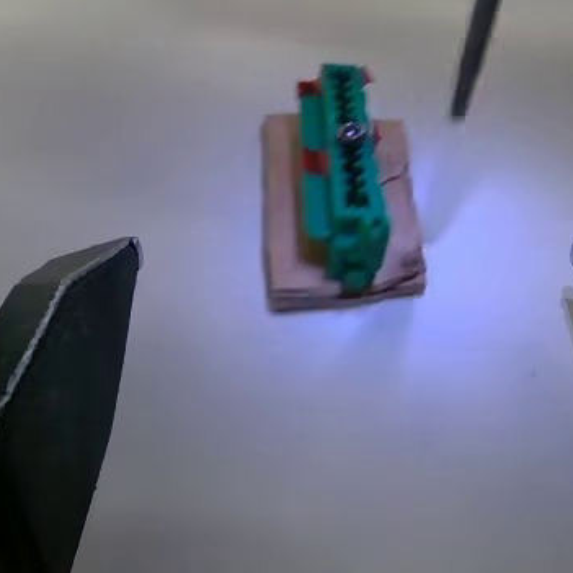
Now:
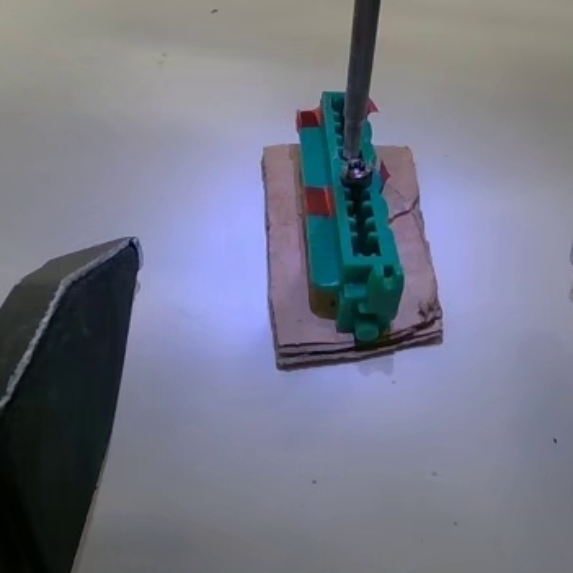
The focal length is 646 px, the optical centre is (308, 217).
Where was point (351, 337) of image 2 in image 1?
[339, 284]
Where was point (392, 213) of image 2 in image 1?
[382, 177]
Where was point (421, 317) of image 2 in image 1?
[405, 270]
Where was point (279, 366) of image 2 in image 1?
[272, 309]
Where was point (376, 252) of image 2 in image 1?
[365, 204]
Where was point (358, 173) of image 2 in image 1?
[352, 135]
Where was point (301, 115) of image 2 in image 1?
[300, 85]
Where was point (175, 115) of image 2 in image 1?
[182, 84]
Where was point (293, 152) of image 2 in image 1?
[292, 120]
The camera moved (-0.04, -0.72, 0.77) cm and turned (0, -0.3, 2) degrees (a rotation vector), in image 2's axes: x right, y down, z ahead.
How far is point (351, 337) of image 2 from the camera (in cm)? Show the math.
In image 1: (339, 284)
Lens distortion: small
Without the rotation = (339, 284) rotated by (0, 0.3, -2) degrees = (345, 283)
Parallax in y = 283 - 337 = -54 px
Pixels from centre = 283 - 217 = 66 px
Depth = (focal length * move down - pixels from centre * move ahead) / parallax = (646 * (-0.72) - 66 * 0.77) / (-54) = (-465.12 - 50.82) / (-54) = -515.94 / (-54) = 9.6 cm
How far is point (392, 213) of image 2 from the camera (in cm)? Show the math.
In image 1: (382, 177)
Lens distortion: small
Without the rotation = (382, 177) rotated by (0, 0.3, -2) degrees = (384, 174)
Parallax in y = 174 - 213 = -39 px
Pixels from centre = 174 - 217 = -43 px
Depth = (focal length * move down - pixels from centre * move ahead) / parallax = (646 * (-0.72) - (-43) * 0.77) / (-39) = (-465.12 - (-33.11)) / (-39) = -432.01 / (-39) = 11.1 cm
